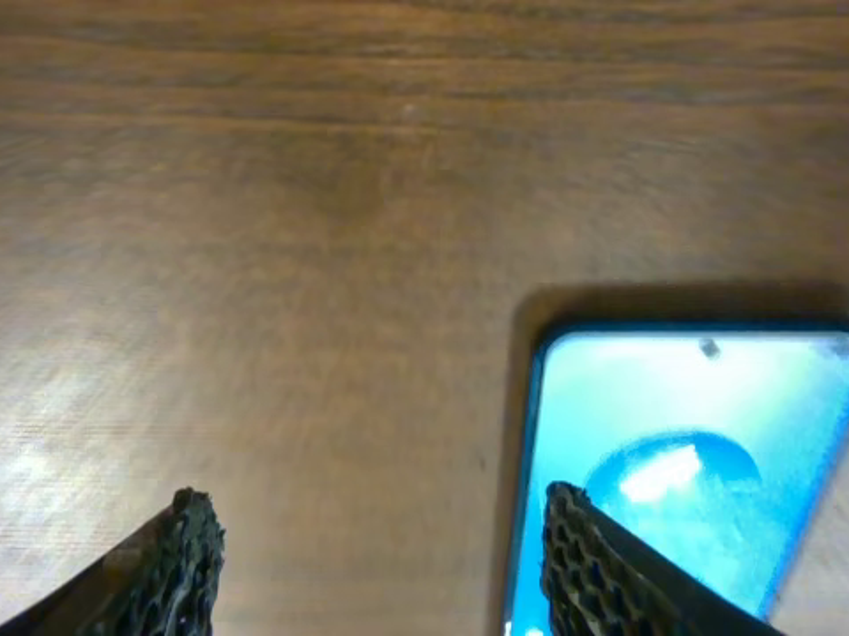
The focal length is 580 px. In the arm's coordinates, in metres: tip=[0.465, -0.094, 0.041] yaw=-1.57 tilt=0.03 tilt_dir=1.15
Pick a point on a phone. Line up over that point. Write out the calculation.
Phone: at (692, 417)
Spot straight below the gripper: (387, 374)
Gap right in the picture ≈ 0.070 m
Gap up in the picture ≈ -0.005 m
Picture right, in the arm's axes = (cos(yaw), sin(yaw)) = (cos(-1.57), sin(-1.57)) = (0.001, -1.000)
Picture up, in the arm's axes = (-sin(yaw), cos(yaw)) = (1.000, 0.001)
Move = gap right × picture right + gap up × picture up = 0.070 × (0.001, -1.000) + (-0.005) × (1.000, 0.001) = (-0.005, -0.070) m
Goal = tip + move = (0.465, -0.094) + (-0.005, -0.070) = (0.460, -0.164) m
Length of the move = √((-0.005)² + (-0.070)²) = 0.070 m
Lined up before moving (within 0.02 m)? 0.070 ≥ 0.02, so no
